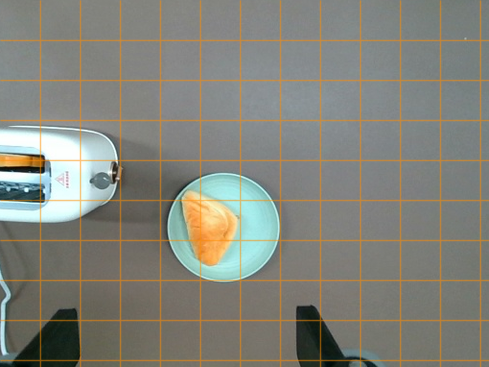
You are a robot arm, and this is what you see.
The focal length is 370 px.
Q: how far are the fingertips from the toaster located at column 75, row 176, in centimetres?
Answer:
The distance separating the toaster located at column 75, row 176 from the fingertips is 40.4 centimetres.
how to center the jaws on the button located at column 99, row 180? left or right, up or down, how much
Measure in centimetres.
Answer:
To center the button located at column 99, row 180 on the tool axis, the gripper moves 15.7 centimetres to the left and 0.0 centimetres up.
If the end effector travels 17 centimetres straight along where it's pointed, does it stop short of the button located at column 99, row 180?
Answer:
Yes.
